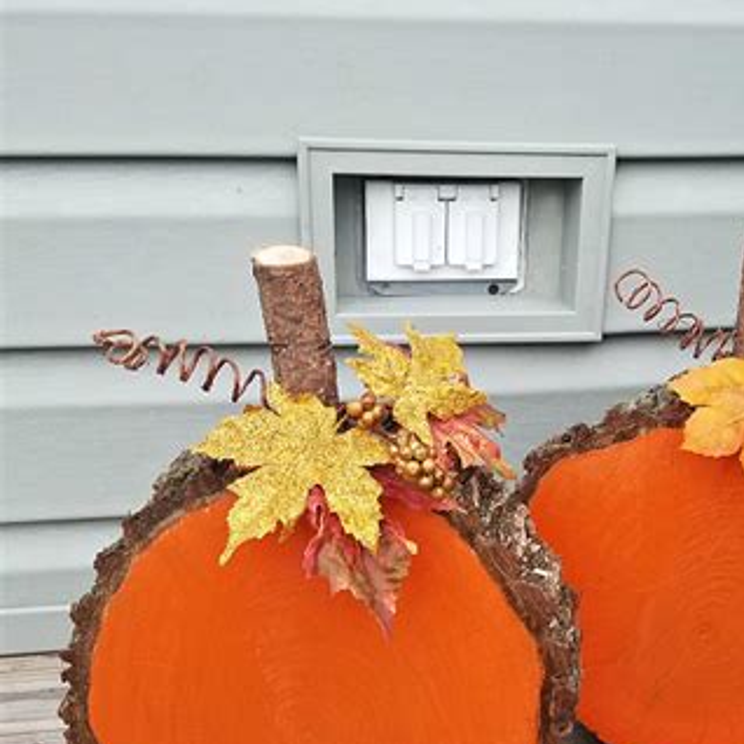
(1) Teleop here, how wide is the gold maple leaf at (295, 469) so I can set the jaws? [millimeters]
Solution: Roughly 99mm.
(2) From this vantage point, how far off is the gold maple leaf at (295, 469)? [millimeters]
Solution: Roughly 956mm.
